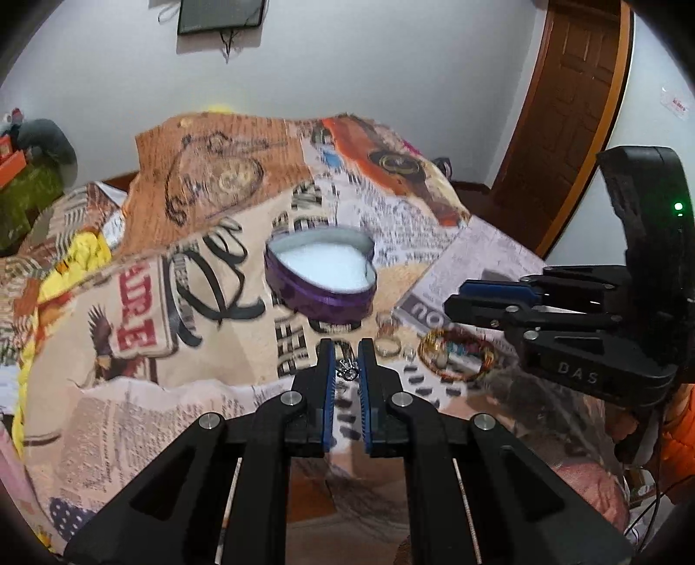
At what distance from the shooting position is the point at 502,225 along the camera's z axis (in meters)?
1.722

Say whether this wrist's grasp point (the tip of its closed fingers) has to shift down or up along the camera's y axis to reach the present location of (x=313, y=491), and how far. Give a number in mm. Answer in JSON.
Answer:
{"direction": "down", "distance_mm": 71}

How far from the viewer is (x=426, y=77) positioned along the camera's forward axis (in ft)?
4.003

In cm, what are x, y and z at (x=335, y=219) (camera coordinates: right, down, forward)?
(-1.4, -7.1, 31.1)

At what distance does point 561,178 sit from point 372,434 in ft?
6.741

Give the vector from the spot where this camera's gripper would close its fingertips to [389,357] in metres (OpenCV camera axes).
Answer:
(0.031, 0.022, 0.057)

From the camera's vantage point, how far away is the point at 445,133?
1572 millimetres

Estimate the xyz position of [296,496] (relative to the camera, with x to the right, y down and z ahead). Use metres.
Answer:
(-0.026, 0.109, 0.100)

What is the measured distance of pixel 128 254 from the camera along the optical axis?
14.45 inches

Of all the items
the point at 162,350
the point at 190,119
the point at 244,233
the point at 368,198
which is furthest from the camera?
the point at 190,119

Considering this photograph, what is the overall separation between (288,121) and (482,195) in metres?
1.864

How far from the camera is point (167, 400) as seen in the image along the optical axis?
0.134 metres

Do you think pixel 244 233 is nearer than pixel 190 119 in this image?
Yes

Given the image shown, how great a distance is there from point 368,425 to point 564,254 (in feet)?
4.386

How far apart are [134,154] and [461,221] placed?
1523 millimetres

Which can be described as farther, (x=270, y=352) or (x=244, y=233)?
(x=244, y=233)

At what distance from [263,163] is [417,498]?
566 mm

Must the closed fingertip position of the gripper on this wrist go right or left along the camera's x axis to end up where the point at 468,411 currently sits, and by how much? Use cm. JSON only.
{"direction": "right", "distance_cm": 8.0}

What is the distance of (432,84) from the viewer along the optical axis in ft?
4.149

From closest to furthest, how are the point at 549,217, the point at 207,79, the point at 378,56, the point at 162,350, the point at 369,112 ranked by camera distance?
the point at 162,350 < the point at 207,79 < the point at 378,56 < the point at 369,112 < the point at 549,217

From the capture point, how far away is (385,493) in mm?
101

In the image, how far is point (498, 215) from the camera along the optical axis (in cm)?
179.9

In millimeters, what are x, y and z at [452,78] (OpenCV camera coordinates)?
(669, -1285, 1251)

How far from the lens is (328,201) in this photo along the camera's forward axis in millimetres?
352

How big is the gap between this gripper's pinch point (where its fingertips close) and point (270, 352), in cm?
8.1

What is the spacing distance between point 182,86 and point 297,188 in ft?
3.811

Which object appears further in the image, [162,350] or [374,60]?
[374,60]
